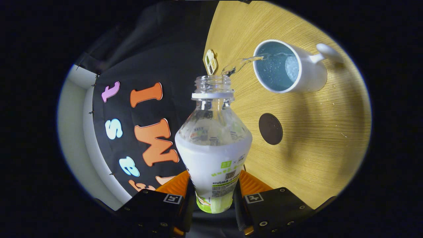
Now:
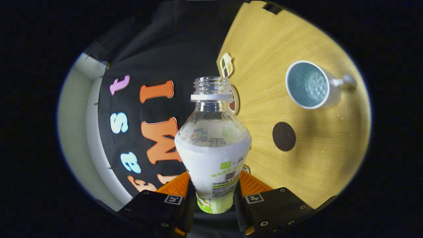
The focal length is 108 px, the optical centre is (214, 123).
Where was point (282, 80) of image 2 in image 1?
hidden
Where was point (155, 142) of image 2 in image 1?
[149, 145]
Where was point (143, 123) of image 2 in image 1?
[136, 126]
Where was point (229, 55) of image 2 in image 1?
[211, 51]
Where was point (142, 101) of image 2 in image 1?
[133, 106]
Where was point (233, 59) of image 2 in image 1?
[216, 54]
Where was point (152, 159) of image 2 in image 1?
[148, 162]
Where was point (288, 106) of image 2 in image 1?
[270, 95]
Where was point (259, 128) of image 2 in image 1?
[245, 121]
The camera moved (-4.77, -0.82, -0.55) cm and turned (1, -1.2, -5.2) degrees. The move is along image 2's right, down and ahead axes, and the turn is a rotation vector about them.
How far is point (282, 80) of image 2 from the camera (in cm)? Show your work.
Match in image 1: hidden, so can't triangulate
Depth ≈ 23.5 cm
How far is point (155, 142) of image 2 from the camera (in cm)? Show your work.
Match in image 1: (149, 145)
Lens distortion: too large to triangulate
Depth ≈ 68.3 cm
